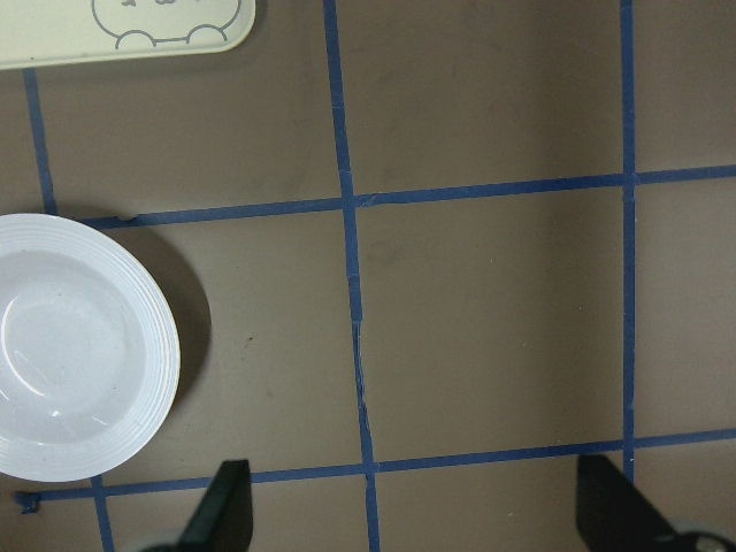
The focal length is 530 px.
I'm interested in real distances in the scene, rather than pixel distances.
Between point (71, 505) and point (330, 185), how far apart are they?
375 mm

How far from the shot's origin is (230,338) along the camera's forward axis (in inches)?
18.20

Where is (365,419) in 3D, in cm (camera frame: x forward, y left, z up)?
(47.8, 0.9, -13.2)

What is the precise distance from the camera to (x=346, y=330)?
464 mm

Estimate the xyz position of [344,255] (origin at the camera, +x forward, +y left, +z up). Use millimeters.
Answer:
(454, 26, 14)

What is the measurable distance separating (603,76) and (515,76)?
73 millimetres

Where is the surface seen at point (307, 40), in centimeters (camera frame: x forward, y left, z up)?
(42.5, 5.4, 18.6)

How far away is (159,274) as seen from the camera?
45.2cm

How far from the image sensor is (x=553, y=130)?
44.3cm

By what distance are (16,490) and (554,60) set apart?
60.2 cm

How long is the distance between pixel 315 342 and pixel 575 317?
0.754 feet

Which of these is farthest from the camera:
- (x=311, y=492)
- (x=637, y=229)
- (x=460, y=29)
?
(x=311, y=492)

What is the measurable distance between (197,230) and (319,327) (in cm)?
13.1

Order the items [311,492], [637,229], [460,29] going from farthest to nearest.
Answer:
[311,492]
[637,229]
[460,29]

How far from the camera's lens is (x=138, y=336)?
0.439 m

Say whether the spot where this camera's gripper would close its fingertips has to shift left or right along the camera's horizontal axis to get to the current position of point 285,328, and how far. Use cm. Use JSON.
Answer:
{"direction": "left", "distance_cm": 8.8}

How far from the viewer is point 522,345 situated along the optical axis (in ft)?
1.548

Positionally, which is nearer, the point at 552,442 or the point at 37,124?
the point at 37,124

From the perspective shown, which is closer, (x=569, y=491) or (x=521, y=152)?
(x=521, y=152)

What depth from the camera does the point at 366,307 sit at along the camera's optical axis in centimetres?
46.2

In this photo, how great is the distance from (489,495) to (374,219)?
10.92 inches

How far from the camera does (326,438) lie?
47.9 cm

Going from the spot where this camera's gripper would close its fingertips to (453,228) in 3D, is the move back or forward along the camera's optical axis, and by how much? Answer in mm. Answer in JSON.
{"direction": "forward", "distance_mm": 294}

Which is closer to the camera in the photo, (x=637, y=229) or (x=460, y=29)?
(x=460, y=29)

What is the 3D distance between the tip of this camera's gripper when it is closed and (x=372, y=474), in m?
0.350

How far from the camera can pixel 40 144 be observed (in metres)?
0.431

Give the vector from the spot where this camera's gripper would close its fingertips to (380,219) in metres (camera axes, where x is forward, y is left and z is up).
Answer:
(0.290, 0.006, 0.105)
